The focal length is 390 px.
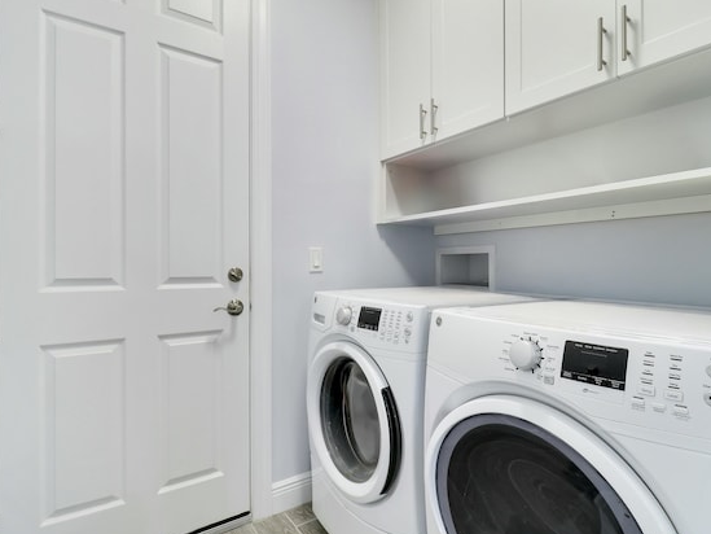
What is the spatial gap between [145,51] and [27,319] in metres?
0.99

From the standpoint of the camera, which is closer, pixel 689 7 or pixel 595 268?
pixel 689 7

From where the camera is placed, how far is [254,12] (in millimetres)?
1608

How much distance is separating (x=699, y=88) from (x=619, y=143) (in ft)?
0.87

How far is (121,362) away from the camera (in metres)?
1.37

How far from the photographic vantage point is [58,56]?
128cm

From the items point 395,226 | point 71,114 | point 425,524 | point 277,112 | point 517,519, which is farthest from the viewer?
point 395,226

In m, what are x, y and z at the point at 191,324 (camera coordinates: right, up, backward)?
(-0.62, -0.22, -1.49)

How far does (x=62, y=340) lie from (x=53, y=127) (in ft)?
2.23

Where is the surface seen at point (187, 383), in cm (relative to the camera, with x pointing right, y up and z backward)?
(-63, -44, -148)

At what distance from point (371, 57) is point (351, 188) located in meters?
0.67

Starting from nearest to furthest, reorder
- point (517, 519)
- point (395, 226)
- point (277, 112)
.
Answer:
point (517, 519) → point (277, 112) → point (395, 226)

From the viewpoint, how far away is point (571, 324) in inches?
31.1

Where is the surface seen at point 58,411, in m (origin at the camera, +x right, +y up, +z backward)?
(-0.95, -0.46, -1.27)

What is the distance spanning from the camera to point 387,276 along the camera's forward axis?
1.97m

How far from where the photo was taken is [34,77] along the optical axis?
4.08 feet

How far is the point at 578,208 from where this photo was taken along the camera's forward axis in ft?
4.74

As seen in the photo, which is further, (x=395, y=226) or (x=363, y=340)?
(x=395, y=226)

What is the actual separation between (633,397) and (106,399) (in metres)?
1.50

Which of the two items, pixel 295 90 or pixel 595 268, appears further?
pixel 295 90

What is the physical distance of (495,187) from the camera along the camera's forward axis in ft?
5.86

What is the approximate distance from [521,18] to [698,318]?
105cm
